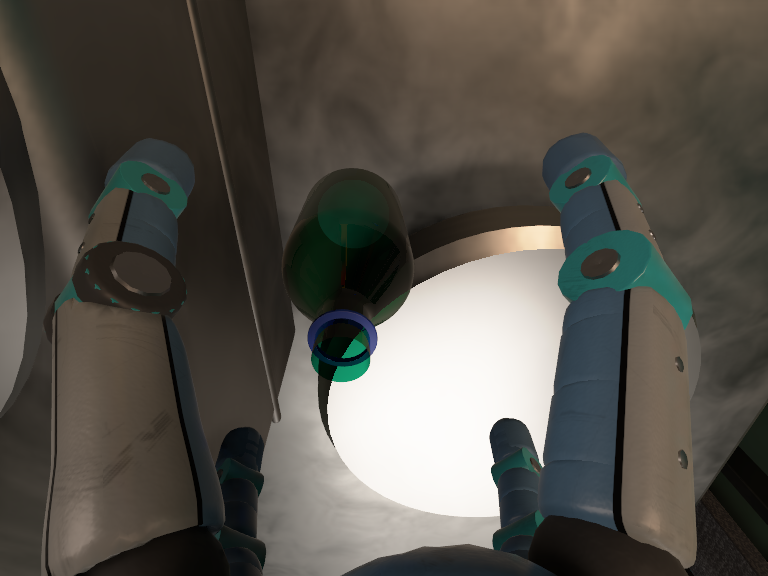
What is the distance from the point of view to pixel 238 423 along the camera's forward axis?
17.5cm

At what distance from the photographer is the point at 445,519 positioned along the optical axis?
48.5cm

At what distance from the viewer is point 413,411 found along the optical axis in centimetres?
30.5

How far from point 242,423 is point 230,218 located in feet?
0.31

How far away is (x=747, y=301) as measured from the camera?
332 mm

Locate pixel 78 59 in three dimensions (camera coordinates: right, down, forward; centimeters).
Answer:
(-6.6, -5.0, 8.4)

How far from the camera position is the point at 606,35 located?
9.04 inches

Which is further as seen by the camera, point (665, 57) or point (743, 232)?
point (743, 232)

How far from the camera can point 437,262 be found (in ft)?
0.82

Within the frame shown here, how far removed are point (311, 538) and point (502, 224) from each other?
0.47 metres

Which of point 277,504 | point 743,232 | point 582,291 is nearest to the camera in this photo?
point 582,291

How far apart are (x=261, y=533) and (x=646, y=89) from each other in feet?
1.94

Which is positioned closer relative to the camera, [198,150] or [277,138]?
[198,150]

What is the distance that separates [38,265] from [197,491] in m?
0.08

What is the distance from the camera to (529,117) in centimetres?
25.1

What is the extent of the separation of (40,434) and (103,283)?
102mm

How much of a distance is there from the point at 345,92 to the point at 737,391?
1.528ft

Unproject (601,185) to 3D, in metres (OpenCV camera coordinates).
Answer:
(0.042, -0.020, 0.075)

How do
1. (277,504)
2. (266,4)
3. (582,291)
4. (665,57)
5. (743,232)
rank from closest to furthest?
(582,291) → (266,4) → (665,57) → (743,232) → (277,504)

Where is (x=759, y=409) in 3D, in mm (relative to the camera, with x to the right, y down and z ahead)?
(392, 127, 403)

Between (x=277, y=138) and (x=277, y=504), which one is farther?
(x=277, y=504)

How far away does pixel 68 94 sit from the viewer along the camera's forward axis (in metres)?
0.08

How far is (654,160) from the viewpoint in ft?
0.88
